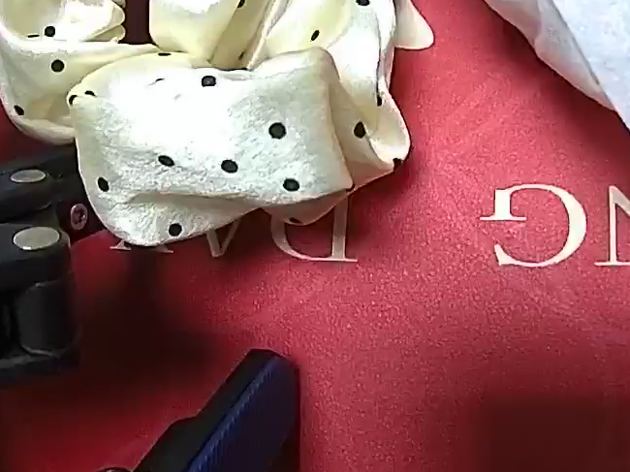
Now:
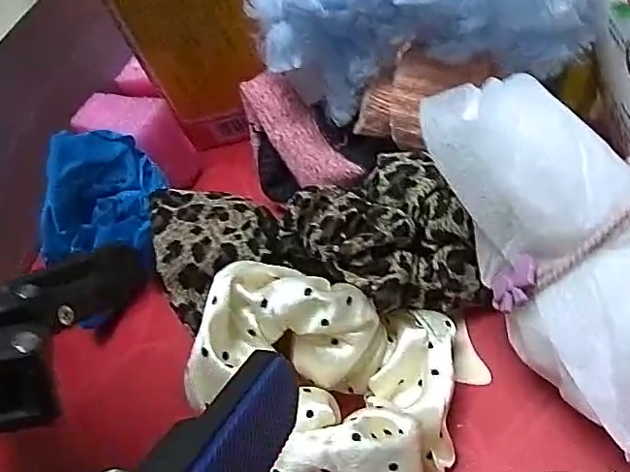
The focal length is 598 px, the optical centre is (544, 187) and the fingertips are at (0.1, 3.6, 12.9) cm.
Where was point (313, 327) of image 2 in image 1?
out of view
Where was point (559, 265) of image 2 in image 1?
out of view
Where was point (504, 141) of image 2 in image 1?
out of view
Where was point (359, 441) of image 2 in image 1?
[229, 106]
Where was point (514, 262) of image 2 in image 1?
out of view
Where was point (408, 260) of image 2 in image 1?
out of view
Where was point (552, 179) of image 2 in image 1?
out of view
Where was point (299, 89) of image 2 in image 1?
out of view
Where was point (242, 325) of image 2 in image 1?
out of view
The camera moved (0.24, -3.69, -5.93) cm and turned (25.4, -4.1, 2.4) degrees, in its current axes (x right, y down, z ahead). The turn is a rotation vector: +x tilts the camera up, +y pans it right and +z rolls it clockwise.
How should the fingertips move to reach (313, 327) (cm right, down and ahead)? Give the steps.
In image 1: out of view, so can't triangulate
Estimated depth ≈ 15.3 cm
Right of the camera ≈ -6.4 cm
Down from the camera ≈ 3.9 cm
Offset = (right, down, depth) − fingertips = (-6.4, 3.9, 15.3) − (0.1, 3.6, 12.9) = (-6.5, 0.3, 2.4) cm
Between the fingers? no
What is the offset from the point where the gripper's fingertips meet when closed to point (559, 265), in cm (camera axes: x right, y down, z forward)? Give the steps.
In image 1: out of view, so can't triangulate
Estimated depth ≈ 15.6 cm
Right of the camera = (x − centre x) × depth ÷ focal length = (559 − 544) × 15.6 ÷ 598 = 0.4 cm
Down from the camera = (y − centre y) × depth ÷ focal length = (265 − 187) × 15.6 ÷ 598 = 2.0 cm
Offset = (right, down, depth) − fingertips = (0.4, 2.0, 15.6) − (0.1, 3.6, 12.9) = (0.3, -1.6, 2.7) cm
Between the fingers? no
